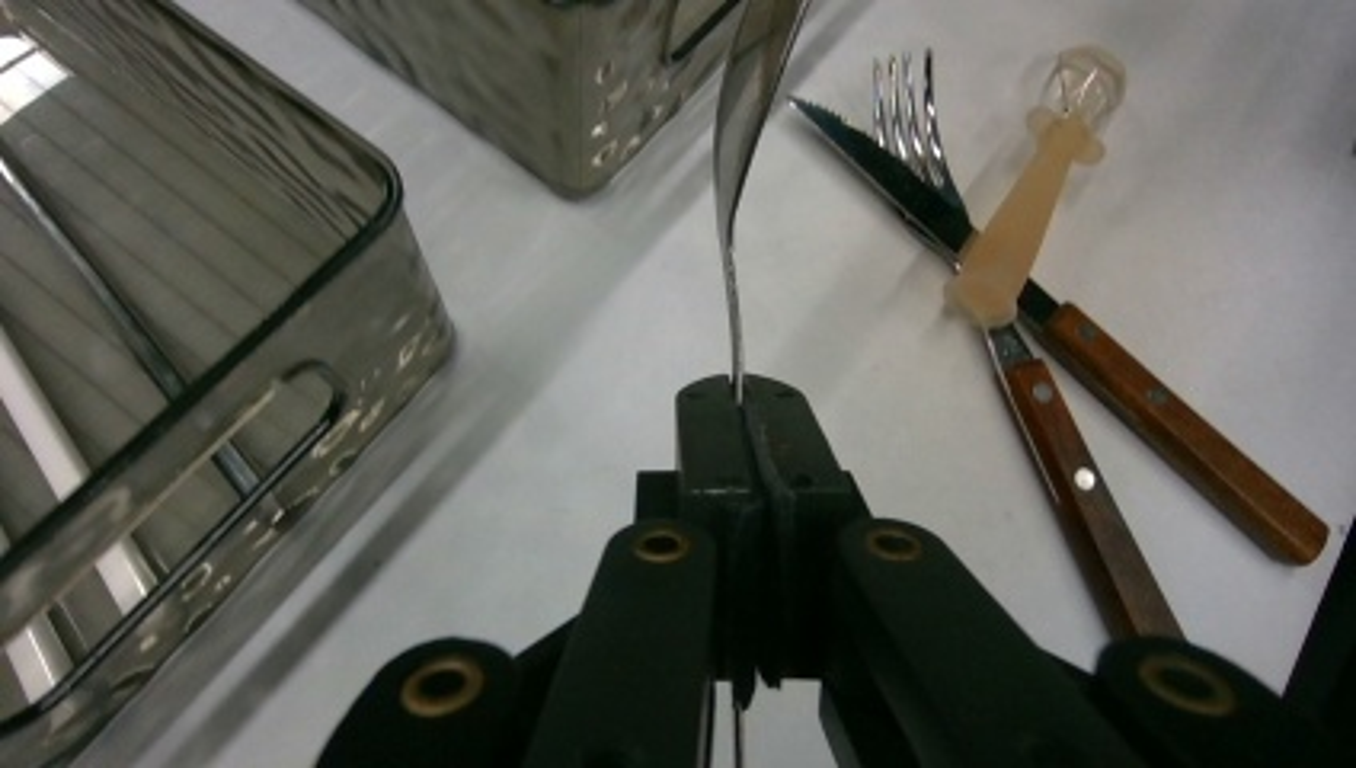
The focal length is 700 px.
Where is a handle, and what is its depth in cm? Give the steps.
Pixel: (1229, 481)
Edges: (1050, 322), (1317, 556)
Size in the image = sqrt((1317 - 1050)^2 + (556 - 322)^2) = 355 px
True size: about 9.7 cm
Distance = focal length * true size / size in the image = 700 * 9.7 / 355 = 19.1 cm
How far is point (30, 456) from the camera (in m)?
0.170
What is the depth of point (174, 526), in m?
0.171
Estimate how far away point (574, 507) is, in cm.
18.5
